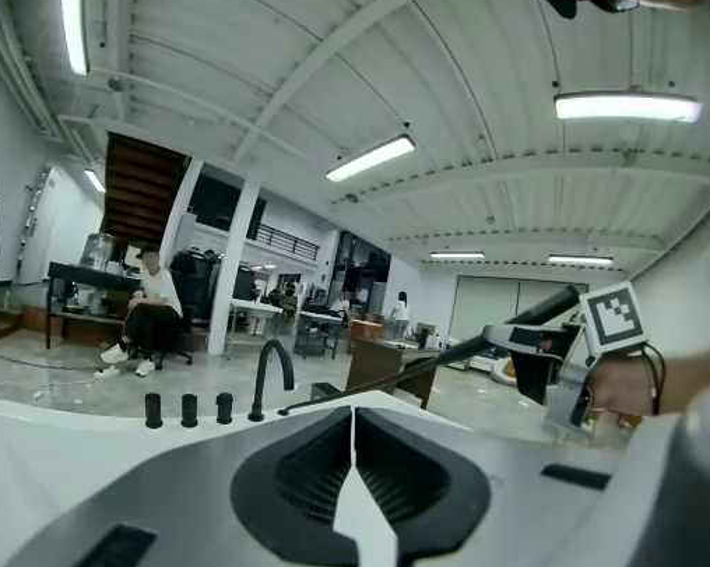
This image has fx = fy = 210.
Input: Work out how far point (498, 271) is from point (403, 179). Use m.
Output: About 3.360 m.
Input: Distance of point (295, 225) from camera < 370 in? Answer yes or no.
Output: yes
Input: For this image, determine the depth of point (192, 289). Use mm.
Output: The camera is 2317 mm from point (192, 289).
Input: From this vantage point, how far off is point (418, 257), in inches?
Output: Somewhere near 207.5 in.
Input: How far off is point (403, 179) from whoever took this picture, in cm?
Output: Its depth is about 290.8 cm.
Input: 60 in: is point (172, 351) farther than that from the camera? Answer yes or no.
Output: yes
